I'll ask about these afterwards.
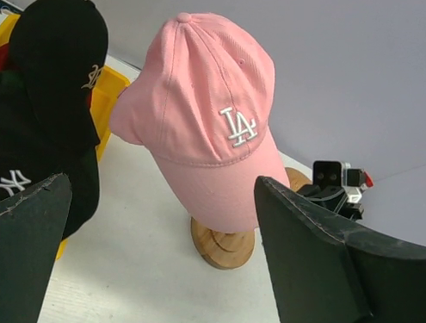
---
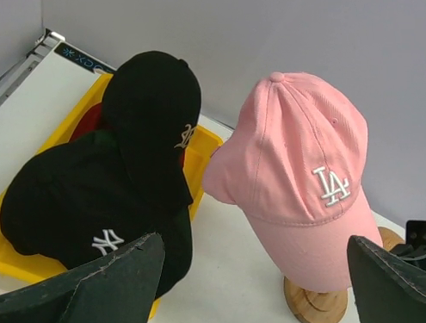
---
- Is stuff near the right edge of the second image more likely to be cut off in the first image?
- No.
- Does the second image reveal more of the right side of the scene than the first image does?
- No.
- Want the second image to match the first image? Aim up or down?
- Down.
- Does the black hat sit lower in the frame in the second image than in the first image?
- Yes.
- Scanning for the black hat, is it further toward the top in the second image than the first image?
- No.
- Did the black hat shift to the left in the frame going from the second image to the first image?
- Yes.
